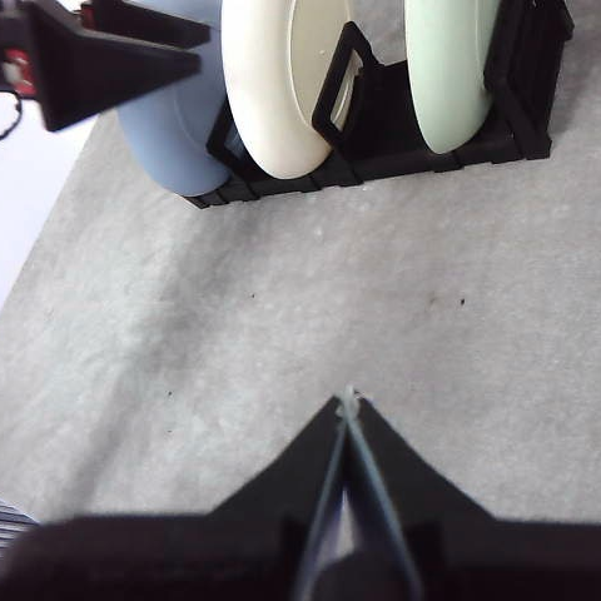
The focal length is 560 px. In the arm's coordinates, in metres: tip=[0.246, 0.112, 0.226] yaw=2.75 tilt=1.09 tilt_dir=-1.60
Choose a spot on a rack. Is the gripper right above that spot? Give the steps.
Rack: pixel (378, 144)
Going straight down, the gripper lands at: (591, 558)
Error right in the image ≈ -0.096 m
Error up in the image ≈ 0.338 m
Image right, in the arm's axes = (cos(yaw), sin(yaw)) = (cos(2.75), sin(2.75)) = (-0.924, 0.382)
Image up, in the arm's axes = (-sin(yaw), cos(yaw)) = (-0.382, -0.924)
Move = error right · image right + error up · image up = -0.096 · (-0.924, 0.382) + 0.338 · (-0.382, -0.924) = (-0.040, -0.349) m
Target = tip + move = (0.246, 0.112) + (-0.040, -0.349) = (0.206, -0.237) m
Length of the move = √((-0.040)² + (-0.349)²) = 0.351 m
Lined up (within 0.02 m)? 0.351 ≥ 0.02, so no
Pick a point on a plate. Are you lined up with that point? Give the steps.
Plate: pixel (448, 34)
Going straight down, the gripper lands at: (591, 558)
Error right in the image ≈ 0.018 m (measured parallel to the ground, though from here the point appears left of the landing spot)
Error up in the image ≈ 0.228 m
Image right, in the arm's axes = (cos(yaw), sin(yaw)) = (cos(2.75), sin(2.75)) = (-0.924, 0.382)
Image up, in the arm's axes = (-sin(yaw), cos(yaw)) = (-0.382, -0.924)
Move = error right · image right + error up · image up = 0.018 · (-0.924, 0.382) + 0.228 · (-0.382, -0.924) = (-0.104, -0.204) m
Target = tip + move = (0.246, 0.112) + (-0.104, -0.204) = (0.142, -0.092) m
Length of the move = √((-0.104)² + (-0.204)²) = 0.229 m
Lined up (within 0.02 m)? 0.229 ≥ 0.02, so no
